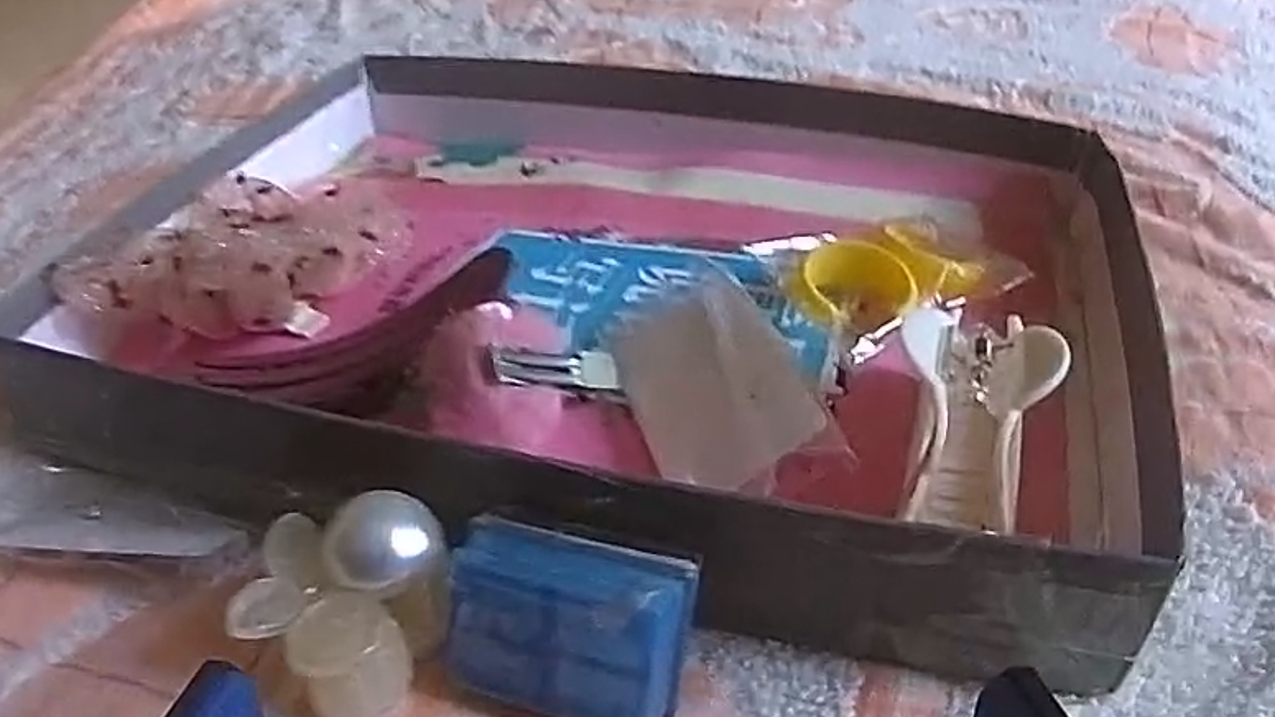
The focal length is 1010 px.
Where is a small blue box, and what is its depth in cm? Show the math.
Location: (566, 627)
Opposite edges: (452, 604), (683, 656)
Apparent size = sqrt((683 - 452)^2 + (656 - 604)^2) = 237 px
Real size: about 4.3 cm
Depth = focal length * real size / apparent size = 1010 * 4.3 / 237 = 18.3 cm
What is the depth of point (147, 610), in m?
0.212
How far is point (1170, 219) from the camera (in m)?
0.339
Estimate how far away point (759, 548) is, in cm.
18.5
